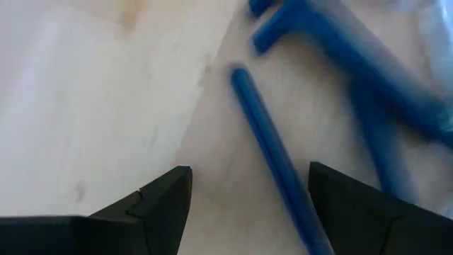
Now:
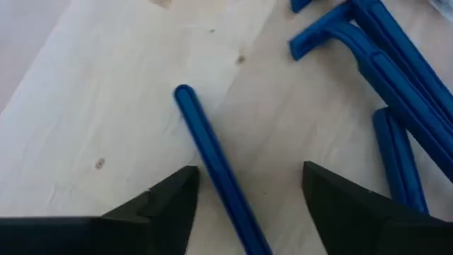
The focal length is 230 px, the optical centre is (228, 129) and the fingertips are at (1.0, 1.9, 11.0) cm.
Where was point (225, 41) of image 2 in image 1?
[190, 53]
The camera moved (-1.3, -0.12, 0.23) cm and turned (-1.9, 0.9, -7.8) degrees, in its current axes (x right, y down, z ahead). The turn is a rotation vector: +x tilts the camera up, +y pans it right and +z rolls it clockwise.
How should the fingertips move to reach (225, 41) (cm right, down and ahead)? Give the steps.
Same point in image 1: (190, 53)
Lens distortion: small
With the camera's turn undone = (190, 53) rotated by (1.9, -0.9, 7.8) degrees = (197, 39)
Disparity in x = 197 - 225 = -28 px
Pixels from centre = 197 - 228 = -31 px
Depth = (focal length * move right - pixels from centre * move ahead) / disparity = (230 * (-1.3) - (-31) * 0.23) / (-28) = (-299 - (-7.13)) / (-28) = -291.87 / (-28) = 10.4 cm
Right of the camera = (x - centre x) * depth / focal length = (225 - 228) * 10.4 / 230 = -0.1 cm
Down from the camera = (y - centre y) * depth / focal length = (41 - 129) * 10.4 / 230 = -4.0 cm
Offset = (right, down, depth) - fingertips = (-0.1, -4.0, 10.4) - (1.0, 1.9, 11.0) = (-1.1, -5.9, -0.6) cm
Between the fingers? no
